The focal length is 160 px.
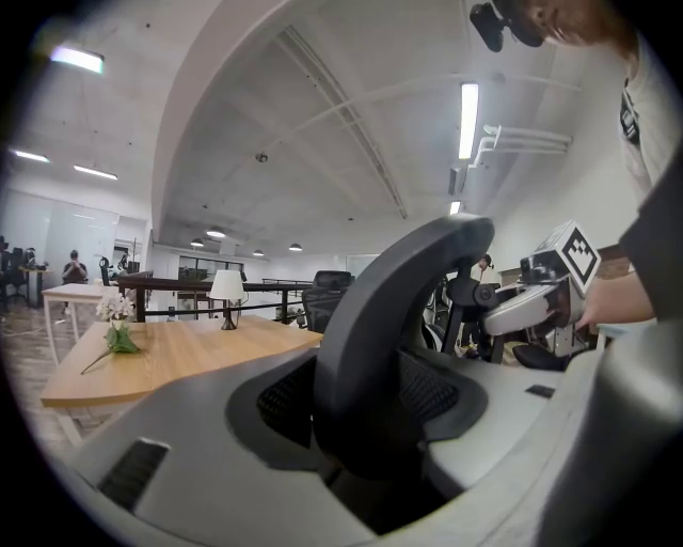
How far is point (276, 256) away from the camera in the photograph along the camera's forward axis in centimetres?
599.6

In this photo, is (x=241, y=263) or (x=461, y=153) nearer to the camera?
(x=461, y=153)

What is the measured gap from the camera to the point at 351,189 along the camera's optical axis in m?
3.849

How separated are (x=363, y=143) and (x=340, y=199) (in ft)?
7.084

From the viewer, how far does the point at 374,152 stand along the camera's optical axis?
2.337 m

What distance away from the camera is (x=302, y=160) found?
2.785 metres

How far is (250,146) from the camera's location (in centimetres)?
223.0

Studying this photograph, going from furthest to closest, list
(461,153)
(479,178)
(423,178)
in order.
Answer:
(423,178), (479,178), (461,153)

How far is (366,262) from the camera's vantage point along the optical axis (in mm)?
5399

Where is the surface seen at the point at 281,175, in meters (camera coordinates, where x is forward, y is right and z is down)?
(3.215, -1.527, -2.173)

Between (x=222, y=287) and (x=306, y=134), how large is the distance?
8.891 ft

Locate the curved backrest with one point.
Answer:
(384, 321)

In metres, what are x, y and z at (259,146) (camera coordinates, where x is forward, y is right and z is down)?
(2.270, -1.594, -2.241)

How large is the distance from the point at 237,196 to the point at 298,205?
1802 millimetres

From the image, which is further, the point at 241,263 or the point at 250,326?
the point at 241,263

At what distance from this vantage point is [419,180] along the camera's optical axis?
3.150m

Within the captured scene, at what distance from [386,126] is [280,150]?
75.38 inches

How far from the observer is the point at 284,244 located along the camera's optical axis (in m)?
5.921
